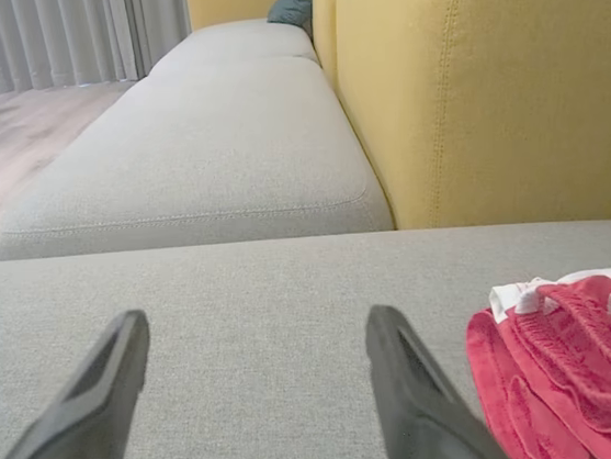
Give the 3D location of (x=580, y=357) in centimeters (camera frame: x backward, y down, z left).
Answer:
(-27.8, 6.4, -13.7)

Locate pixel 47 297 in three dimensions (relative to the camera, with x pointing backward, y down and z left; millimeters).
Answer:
(-439, 57, 220)

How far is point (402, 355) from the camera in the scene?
3.67 inches

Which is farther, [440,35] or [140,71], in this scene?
[140,71]

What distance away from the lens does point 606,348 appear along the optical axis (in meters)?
0.25

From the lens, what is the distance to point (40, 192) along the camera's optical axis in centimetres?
75.9

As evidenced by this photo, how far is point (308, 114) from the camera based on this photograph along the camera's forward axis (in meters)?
1.01

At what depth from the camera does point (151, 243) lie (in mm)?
694

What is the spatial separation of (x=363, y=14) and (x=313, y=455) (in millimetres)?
927

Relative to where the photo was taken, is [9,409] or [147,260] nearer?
[9,409]

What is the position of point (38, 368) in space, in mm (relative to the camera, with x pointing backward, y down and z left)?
(-346, 94, 182)

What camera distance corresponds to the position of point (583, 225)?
539 millimetres

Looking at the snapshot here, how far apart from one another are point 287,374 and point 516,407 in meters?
0.13

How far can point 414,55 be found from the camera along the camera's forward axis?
0.64 meters

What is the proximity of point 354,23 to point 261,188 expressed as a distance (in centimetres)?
60.4

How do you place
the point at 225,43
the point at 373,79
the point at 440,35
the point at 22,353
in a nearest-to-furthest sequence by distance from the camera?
1. the point at 22,353
2. the point at 440,35
3. the point at 373,79
4. the point at 225,43

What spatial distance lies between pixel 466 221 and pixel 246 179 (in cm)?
28.7

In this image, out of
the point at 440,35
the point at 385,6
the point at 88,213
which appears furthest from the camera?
the point at 385,6

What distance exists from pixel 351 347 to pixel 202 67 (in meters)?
1.33

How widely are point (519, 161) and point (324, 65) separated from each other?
1307mm

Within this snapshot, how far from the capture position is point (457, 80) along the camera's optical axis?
593mm

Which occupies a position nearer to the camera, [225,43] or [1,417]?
[1,417]

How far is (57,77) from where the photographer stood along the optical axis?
372.7 centimetres
